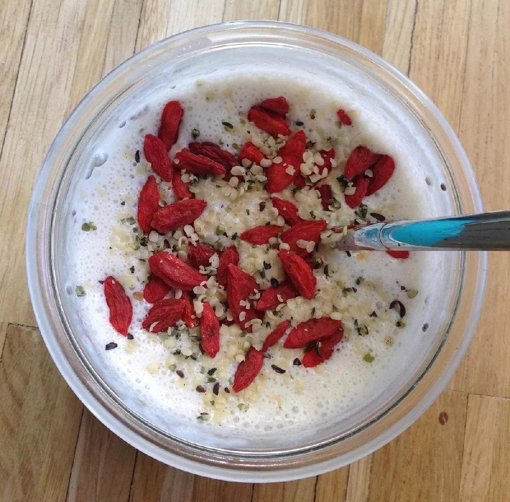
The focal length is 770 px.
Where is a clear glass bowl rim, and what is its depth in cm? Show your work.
Position in the image: (186, 452)
Endpoints: (176, 35), (290, 477)
Apparent span = sqrt((290 - 176)^2 + (477 - 35)^2) = 456 px
Physical span: about 12.1 cm
Depth = focal length * physical span / apparent span = 770 * 12.1 / 456 = 20.4 cm
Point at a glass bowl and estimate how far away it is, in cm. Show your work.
Position in the image: (201, 63)
Endpoints: (169, 38), (330, 470)
Apparent span = sqrt((330 - 169)^2 + (470 - 38)^2) = 461 px
Physical span: about 12.5 cm
Depth = focal length * physical span / apparent span = 770 * 12.5 / 461 = 20.9 cm
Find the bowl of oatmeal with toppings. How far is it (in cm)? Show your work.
Position in the image: (252, 253)
Endpoints: (209, 28), (295, 477)
Apparent span = sqrt((295 - 209)^2 + (477 - 28)^2) = 457 px
Physical span: about 12.7 cm
Depth = focal length * physical span / apparent span = 770 * 12.7 / 457 = 21.4 cm
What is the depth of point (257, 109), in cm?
21.7
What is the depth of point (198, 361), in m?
0.214
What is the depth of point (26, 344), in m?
0.219
